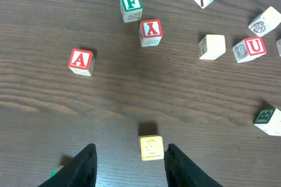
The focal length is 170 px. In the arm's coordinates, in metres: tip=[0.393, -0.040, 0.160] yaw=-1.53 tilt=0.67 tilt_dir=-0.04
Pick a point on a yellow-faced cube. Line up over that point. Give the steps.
Yellow-faced cube: pixel (152, 148)
Where the gripper would land: (121, 138)
Offset right in the image ≈ 0.041 m
Offset up in the image ≈ -0.012 m
Image right, in the arm's axes = (cos(yaw), sin(yaw)) = (cos(-1.53), sin(-1.53)) = (0.041, -0.999)
Image up, in the arm's axes = (-sin(yaw), cos(yaw)) = (0.999, 0.041)
Move = offset right × image right + offset up × image up = 0.041 × (0.041, -0.999) + (-0.012) × (0.999, 0.041) = (-0.010, -0.041) m
Goal = tip + move = (0.393, -0.040) + (-0.010, -0.041) = (0.383, -0.081) m
Length of the move = √((-0.010)² + (-0.041)²) = 0.042 m
Lined up before moving (within 0.02 m)? 0.042 ≥ 0.02, so no
